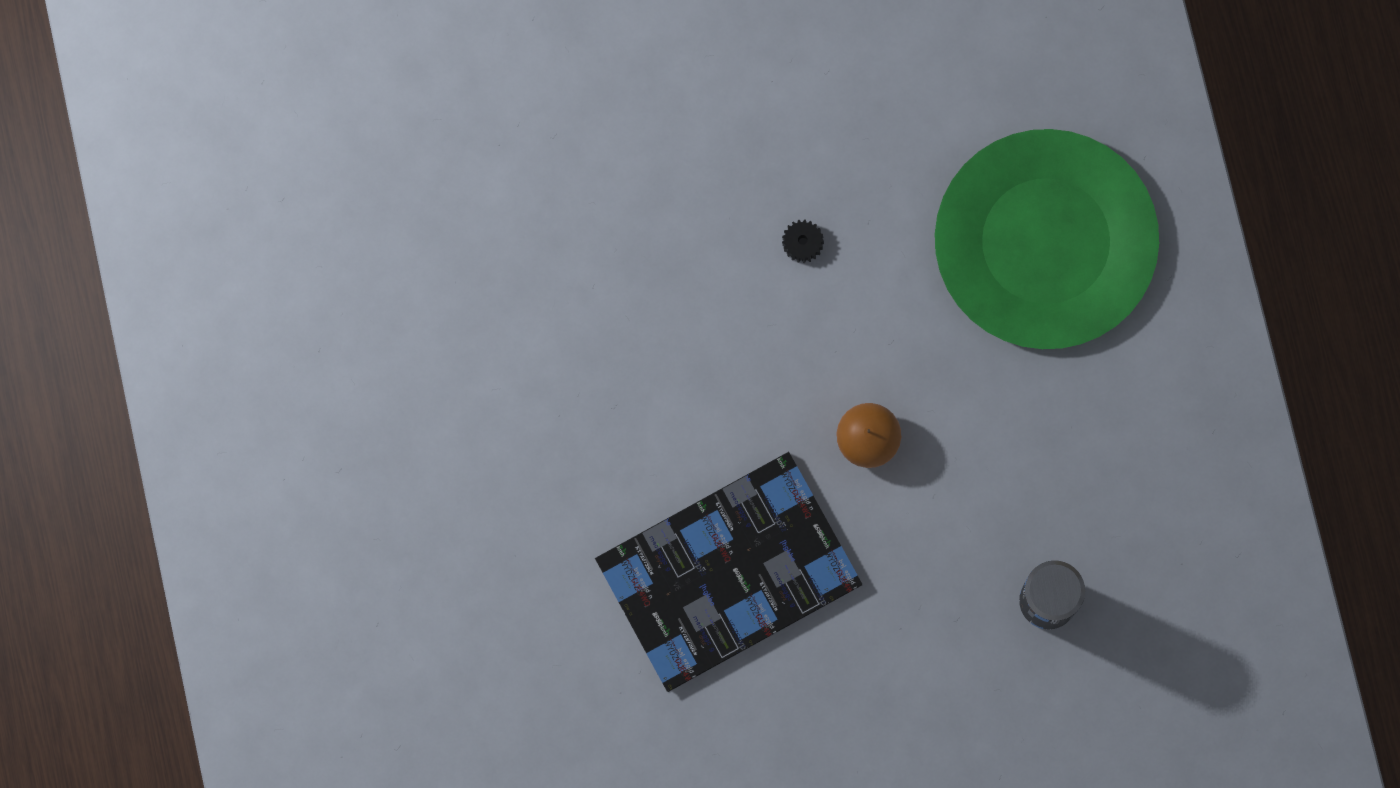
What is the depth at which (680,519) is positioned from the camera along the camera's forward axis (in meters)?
3.044

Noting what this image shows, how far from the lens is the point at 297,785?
3045mm

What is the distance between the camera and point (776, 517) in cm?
303.9

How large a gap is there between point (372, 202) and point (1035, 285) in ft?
2.064

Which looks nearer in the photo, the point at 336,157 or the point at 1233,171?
the point at 336,157

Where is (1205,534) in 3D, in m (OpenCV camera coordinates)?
(0.465, 0.129, 3.028)

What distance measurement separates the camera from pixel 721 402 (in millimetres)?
3070

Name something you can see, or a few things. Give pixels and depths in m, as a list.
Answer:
- plate (1046, 239): 3.069 m
- gear (805, 233): 3.071 m

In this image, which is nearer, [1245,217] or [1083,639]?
[1083,639]

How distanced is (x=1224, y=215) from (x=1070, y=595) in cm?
41.7

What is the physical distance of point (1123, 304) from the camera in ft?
9.995

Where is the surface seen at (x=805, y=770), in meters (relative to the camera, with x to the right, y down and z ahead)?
(0.097, 0.345, 3.020)

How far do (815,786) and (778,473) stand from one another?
0.950 feet

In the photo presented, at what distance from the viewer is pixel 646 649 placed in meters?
3.030

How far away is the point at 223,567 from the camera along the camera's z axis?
3.076m

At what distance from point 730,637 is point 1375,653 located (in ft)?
3.449

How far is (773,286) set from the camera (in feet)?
10.111
